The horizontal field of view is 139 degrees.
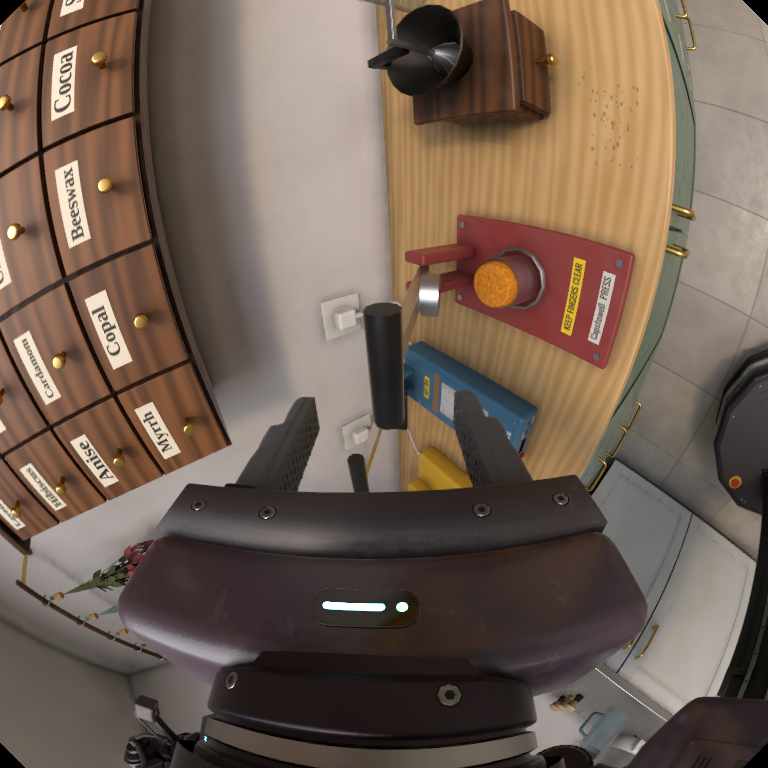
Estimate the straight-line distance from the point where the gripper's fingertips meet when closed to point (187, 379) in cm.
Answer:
27.7

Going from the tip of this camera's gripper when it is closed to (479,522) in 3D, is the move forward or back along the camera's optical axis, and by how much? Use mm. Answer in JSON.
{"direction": "back", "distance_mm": 100}

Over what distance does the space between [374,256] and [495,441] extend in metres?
0.575

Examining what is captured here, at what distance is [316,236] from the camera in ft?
1.704

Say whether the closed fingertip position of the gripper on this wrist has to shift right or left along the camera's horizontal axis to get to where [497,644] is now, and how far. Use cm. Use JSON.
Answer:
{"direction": "right", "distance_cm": 1.8}

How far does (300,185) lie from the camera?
1.489 feet

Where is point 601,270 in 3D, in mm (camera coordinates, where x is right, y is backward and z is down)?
(247, -285, -129)

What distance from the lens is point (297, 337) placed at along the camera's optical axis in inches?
23.43

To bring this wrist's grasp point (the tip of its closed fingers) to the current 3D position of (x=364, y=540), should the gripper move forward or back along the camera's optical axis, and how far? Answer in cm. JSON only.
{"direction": "back", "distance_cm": 10.2}

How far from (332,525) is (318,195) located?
0.562 metres

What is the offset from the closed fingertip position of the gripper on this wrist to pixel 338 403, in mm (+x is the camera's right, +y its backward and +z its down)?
(-107, -573, 32)

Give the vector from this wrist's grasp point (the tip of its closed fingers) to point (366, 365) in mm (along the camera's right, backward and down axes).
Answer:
(-41, -571, -57)

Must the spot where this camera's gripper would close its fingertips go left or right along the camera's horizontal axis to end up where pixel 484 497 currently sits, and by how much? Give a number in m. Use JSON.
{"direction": "right", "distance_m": 0.024}

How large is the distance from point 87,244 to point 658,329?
1.082 meters

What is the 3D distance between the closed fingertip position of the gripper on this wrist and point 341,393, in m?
0.574

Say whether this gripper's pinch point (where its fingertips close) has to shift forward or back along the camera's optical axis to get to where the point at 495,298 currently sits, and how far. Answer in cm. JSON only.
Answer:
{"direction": "forward", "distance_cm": 19.7}

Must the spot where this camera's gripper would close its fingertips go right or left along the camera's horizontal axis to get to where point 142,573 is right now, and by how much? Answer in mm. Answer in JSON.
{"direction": "left", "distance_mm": 53}

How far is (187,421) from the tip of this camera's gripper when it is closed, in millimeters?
290

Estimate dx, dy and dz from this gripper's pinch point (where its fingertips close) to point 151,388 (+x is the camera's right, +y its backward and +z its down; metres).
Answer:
(-0.265, -0.130, -0.009)

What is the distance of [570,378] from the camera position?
393 mm
